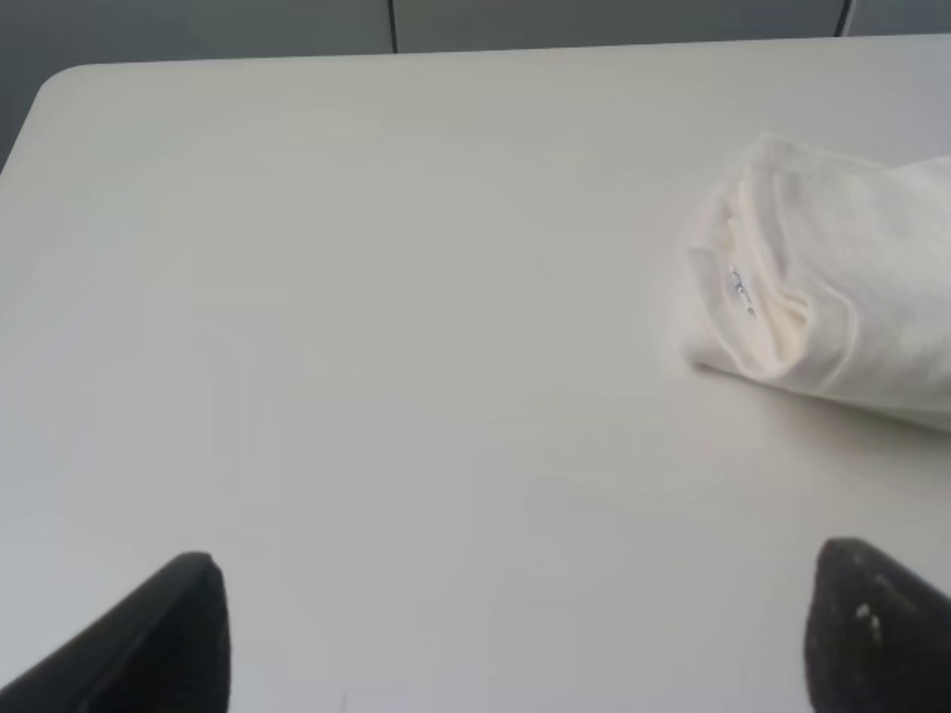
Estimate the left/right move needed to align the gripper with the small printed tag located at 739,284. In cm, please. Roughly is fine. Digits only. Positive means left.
-13
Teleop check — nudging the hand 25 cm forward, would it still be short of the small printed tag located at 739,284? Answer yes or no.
Yes.
